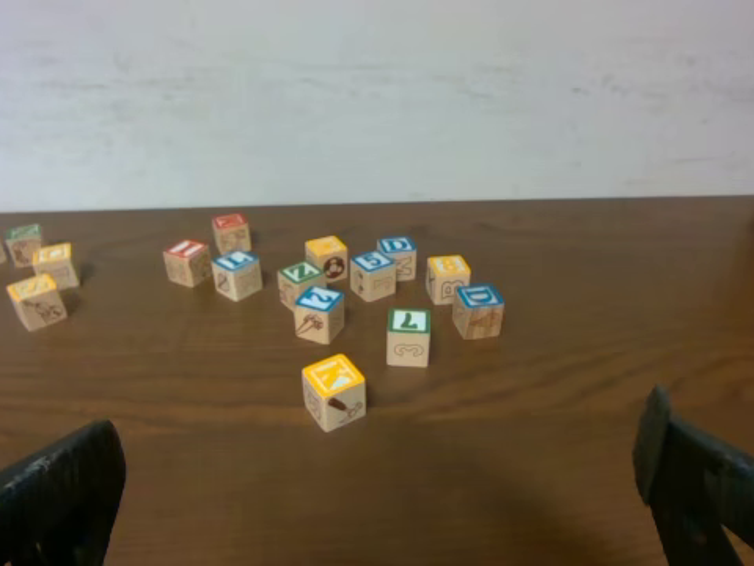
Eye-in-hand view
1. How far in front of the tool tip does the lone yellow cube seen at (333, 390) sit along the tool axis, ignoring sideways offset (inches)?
7 inches
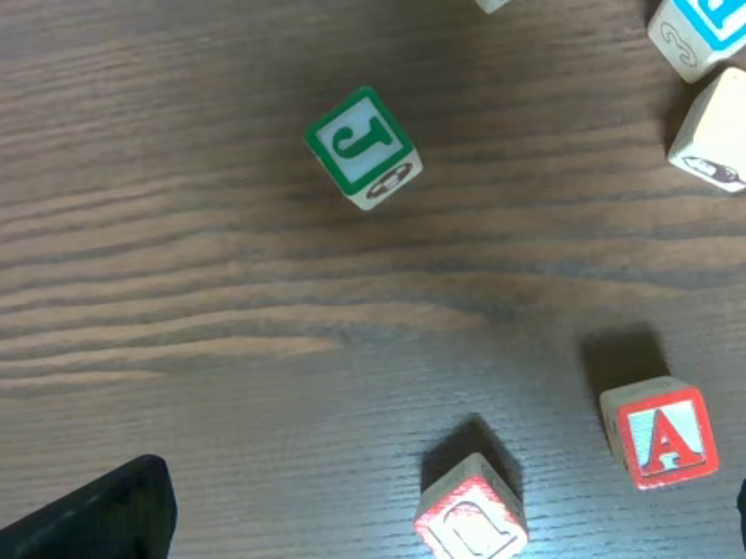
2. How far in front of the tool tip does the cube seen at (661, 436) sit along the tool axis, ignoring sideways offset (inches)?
3 inches
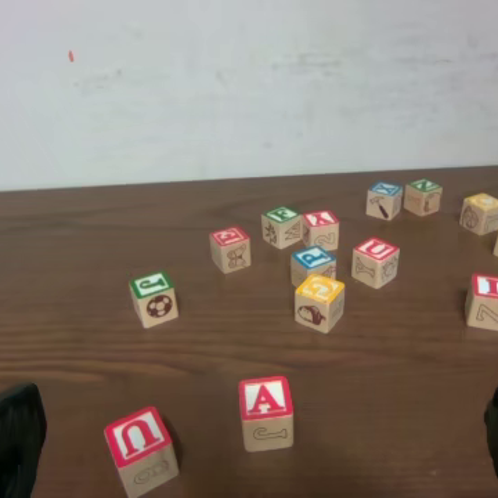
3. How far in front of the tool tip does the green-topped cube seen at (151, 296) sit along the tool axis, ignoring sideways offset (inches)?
9 inches
